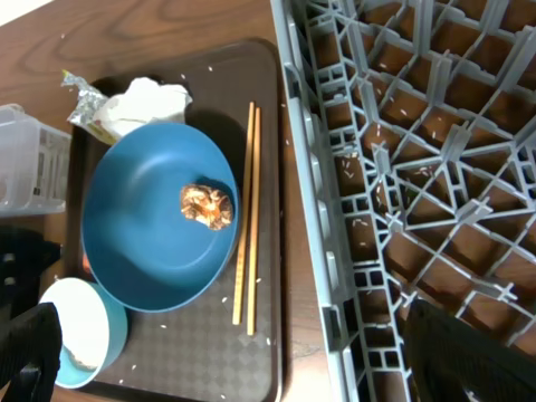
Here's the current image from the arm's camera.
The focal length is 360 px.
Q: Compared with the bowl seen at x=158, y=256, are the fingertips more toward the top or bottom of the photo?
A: bottom
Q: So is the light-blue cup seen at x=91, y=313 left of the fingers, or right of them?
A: left
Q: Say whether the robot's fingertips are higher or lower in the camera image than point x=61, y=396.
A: higher
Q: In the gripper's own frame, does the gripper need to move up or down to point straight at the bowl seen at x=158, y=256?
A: down
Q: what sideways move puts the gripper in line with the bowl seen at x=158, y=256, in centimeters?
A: left by 9.4 cm
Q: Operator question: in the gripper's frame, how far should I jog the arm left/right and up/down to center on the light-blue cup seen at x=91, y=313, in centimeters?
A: left by 17.0 cm and down by 22.3 cm
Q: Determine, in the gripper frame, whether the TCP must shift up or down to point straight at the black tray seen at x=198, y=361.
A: down
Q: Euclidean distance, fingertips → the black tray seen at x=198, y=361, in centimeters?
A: 32.7 cm
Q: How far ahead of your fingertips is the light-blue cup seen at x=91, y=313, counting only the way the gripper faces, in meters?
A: 0.254 m
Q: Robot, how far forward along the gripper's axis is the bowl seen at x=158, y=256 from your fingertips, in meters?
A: 0.289 m
